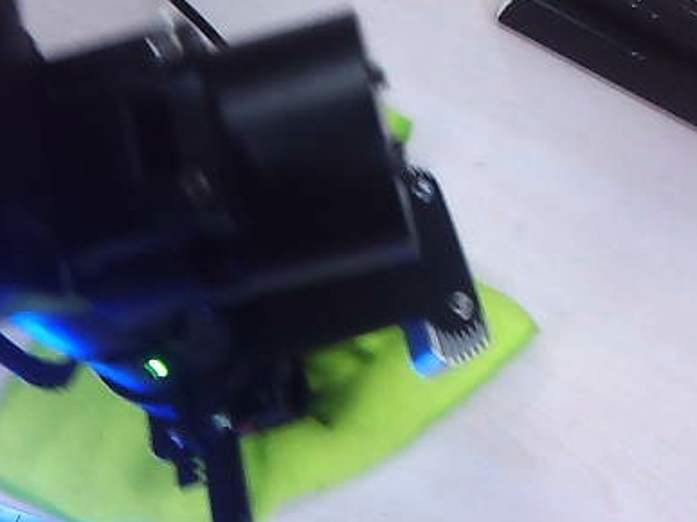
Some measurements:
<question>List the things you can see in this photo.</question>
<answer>A black robot gripper, a bright green cloth, a pale tabletop and part of a dark object in the top right corner are in view.</answer>
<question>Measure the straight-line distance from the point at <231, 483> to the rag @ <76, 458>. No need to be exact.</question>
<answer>Roughly 12 cm.</answer>
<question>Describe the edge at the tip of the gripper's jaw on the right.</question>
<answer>Toothed, like a row of small ridges</answer>
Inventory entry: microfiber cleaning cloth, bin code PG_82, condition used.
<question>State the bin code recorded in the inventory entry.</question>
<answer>The bin code recorded is PG_82.</answer>
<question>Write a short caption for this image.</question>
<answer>Black robot gripper above a green cloth</answer>
